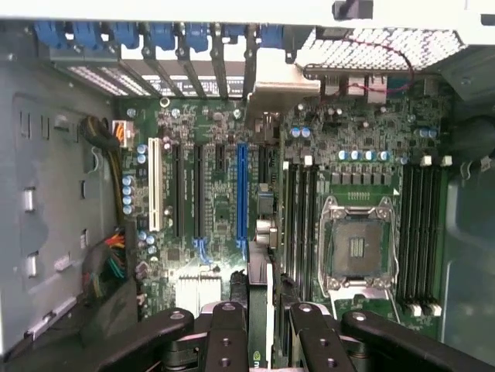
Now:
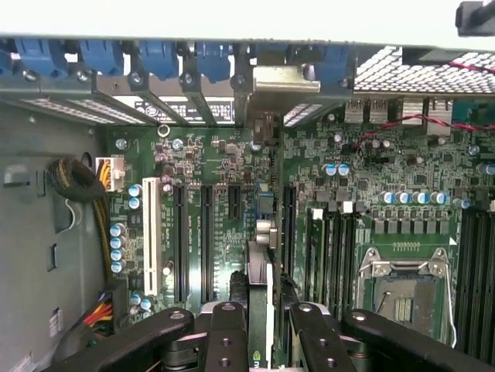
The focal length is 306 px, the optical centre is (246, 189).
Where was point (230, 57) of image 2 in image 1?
[208, 37]
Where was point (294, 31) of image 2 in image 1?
[238, 16]
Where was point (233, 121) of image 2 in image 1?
[219, 94]
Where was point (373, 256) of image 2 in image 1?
[332, 203]
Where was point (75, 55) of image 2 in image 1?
[107, 35]
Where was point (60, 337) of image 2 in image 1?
[88, 250]
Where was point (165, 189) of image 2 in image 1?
[165, 147]
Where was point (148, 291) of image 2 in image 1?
[152, 228]
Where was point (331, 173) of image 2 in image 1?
[296, 135]
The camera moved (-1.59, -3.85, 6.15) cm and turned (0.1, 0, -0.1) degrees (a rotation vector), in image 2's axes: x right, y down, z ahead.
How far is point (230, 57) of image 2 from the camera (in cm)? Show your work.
Match in image 1: (208, 37)
Lens distortion: small
Corrected for the turn = (208, 37) rotated by (-0.1, 0, 0.1) degrees = (208, 38)
Disparity in x = 208 - 230 = -22 px
Pixels from centre = 208 - 246 = -38 px
Depth = (focal length * move right - pixels from centre * move ahead) / disparity = (306 * (-1.59) - (-38) * 6.15) / (-22) = (-486.54 - (-233.7)) / (-22) = -252.84 / (-22) = 11.5 cm
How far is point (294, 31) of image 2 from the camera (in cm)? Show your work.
Match in image 1: (238, 16)
Lens distortion: small
Corrected for the turn = (238, 16) rotated by (-0.1, 0, 0.1) degrees = (238, 17)
Disparity in x = 238 - 294 = -56 px
Pixels from centre = 238 - 246 = -8 px
Depth = (focal length * move right - pixels from centre * move ahead) / disparity = (306 * (-1.59) - (-8) * 6.15) / (-56) = (-486.54 - (-49.2)) / (-56) = -437.34 / (-56) = 7.8 cm
